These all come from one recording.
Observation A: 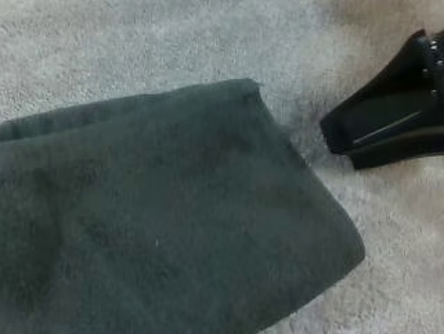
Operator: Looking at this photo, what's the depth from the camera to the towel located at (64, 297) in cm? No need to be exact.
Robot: 38
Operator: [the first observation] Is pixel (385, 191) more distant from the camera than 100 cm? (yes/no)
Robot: No.
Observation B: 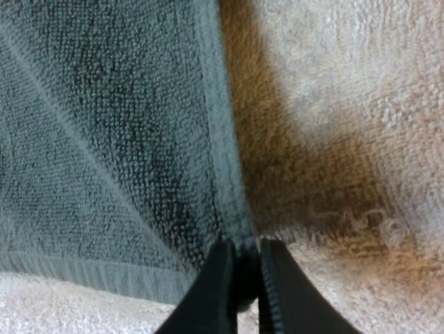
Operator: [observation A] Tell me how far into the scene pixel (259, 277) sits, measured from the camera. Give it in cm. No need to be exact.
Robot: 43
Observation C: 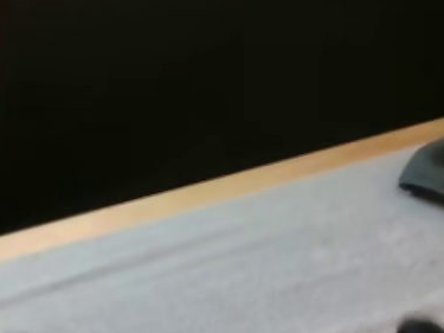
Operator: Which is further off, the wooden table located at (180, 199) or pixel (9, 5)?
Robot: pixel (9, 5)
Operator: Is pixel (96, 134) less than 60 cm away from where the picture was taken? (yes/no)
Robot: No.
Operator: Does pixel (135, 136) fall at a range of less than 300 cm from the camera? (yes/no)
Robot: Yes.
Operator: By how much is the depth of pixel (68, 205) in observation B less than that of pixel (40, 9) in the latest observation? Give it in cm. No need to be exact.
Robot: 102
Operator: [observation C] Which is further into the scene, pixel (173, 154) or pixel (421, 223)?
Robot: pixel (173, 154)
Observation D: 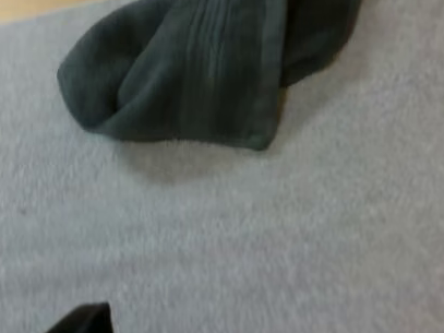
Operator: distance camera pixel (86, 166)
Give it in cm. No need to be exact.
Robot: 54
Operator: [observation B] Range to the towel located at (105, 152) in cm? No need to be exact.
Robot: 16
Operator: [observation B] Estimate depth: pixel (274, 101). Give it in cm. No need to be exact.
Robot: 16
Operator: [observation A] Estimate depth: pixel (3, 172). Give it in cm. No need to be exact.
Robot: 39
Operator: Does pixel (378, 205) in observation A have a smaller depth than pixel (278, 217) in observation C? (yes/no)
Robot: Yes.
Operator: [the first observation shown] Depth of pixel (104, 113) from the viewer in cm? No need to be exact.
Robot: 43
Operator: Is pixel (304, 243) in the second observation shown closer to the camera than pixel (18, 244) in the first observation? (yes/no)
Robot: Yes.
